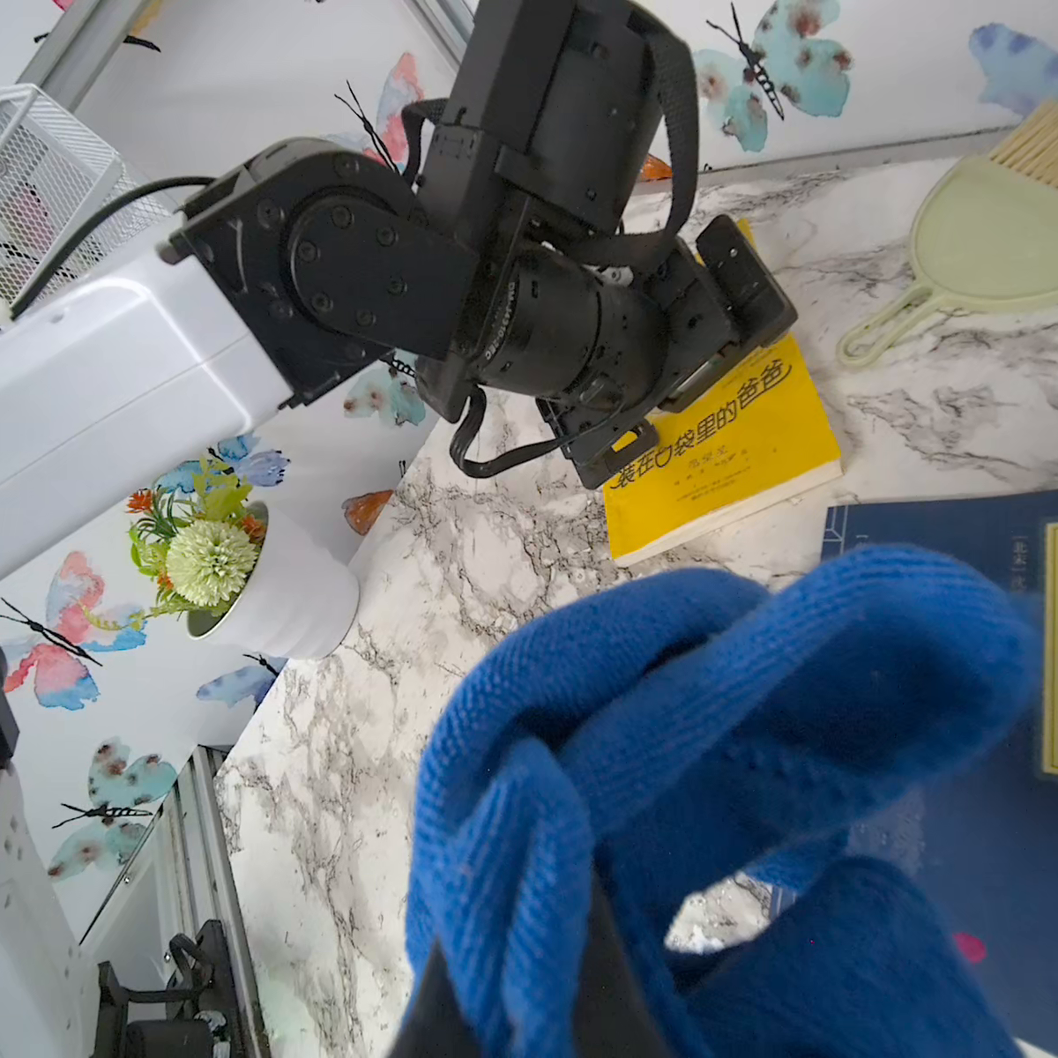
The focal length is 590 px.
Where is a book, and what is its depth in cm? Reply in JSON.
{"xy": [746, 450], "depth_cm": 34.7}
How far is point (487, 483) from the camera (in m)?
0.540
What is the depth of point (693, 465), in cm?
36.8
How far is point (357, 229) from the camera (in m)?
0.160
